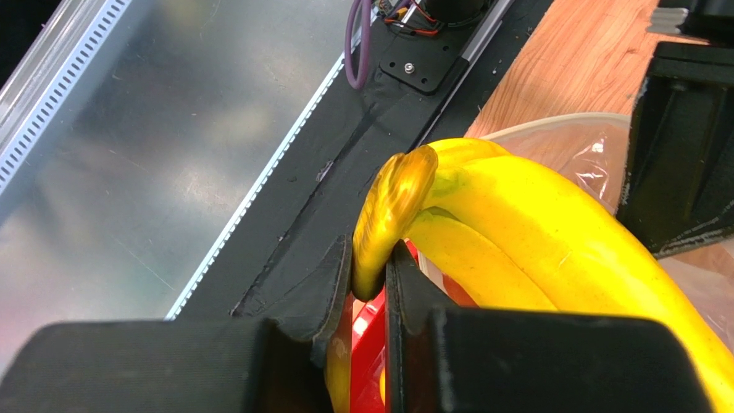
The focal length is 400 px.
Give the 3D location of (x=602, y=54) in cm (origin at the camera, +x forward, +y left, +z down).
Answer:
(37.3, -22.3, -14.4)

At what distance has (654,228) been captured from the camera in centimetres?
15.1

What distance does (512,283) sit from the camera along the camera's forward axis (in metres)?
0.173

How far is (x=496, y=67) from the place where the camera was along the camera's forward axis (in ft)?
1.323

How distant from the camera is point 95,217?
1.647ft

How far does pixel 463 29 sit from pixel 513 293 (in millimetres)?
325

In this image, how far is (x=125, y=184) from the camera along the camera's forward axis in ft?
1.637

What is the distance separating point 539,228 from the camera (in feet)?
0.511

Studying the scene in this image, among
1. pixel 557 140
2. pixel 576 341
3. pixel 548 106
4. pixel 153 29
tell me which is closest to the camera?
pixel 576 341

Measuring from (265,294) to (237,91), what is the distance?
0.244 m

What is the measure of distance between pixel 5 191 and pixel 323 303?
688 mm

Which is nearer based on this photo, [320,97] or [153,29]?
[320,97]

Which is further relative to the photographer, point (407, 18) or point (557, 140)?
point (407, 18)

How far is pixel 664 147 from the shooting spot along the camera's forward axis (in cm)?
14.4

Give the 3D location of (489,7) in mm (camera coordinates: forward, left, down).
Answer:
(407, -126, -206)

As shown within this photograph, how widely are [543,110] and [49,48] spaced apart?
68.8 centimetres

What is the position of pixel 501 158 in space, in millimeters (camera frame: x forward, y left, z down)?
(162, -55, -19)

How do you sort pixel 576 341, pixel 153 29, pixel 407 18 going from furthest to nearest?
1. pixel 153 29
2. pixel 407 18
3. pixel 576 341

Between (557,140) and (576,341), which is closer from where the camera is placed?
(576,341)

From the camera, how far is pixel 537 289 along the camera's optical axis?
171 mm

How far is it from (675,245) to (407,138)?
0.941 ft

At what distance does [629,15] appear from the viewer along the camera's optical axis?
0.373 m

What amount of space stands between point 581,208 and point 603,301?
3.6 cm
